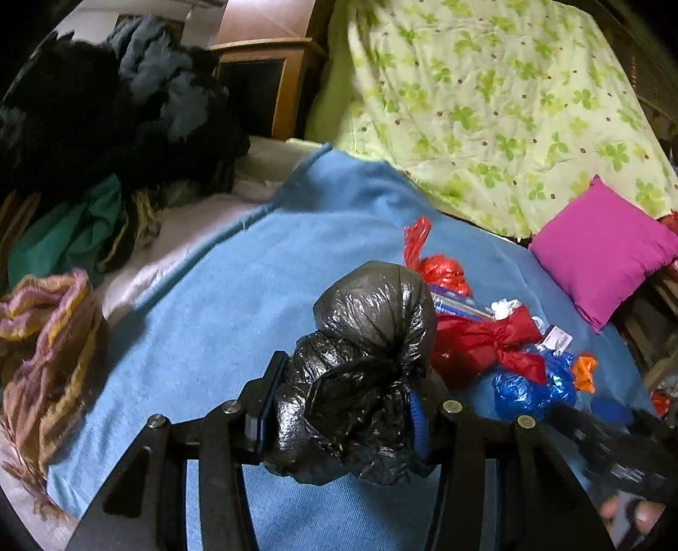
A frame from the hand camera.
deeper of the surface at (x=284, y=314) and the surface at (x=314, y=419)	the surface at (x=284, y=314)
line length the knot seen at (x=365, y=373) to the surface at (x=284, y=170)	56 cm
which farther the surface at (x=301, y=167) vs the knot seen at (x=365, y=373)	the surface at (x=301, y=167)
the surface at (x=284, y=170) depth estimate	54 cm
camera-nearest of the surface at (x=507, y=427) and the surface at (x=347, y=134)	the surface at (x=507, y=427)
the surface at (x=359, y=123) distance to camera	82 cm
